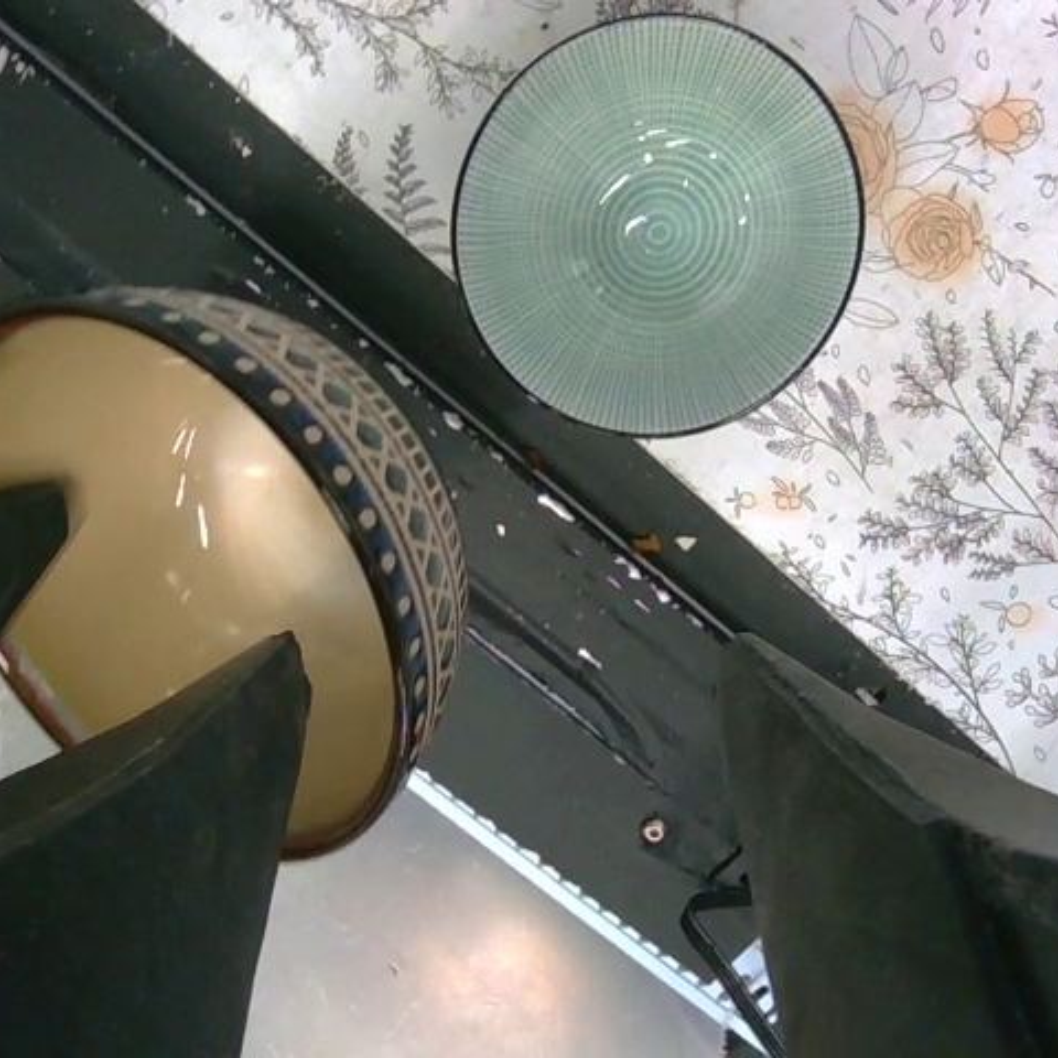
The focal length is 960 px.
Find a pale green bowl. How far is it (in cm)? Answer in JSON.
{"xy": [657, 210], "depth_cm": 29.2}
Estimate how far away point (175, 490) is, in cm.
20.6
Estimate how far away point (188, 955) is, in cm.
9.6
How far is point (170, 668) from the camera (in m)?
0.209
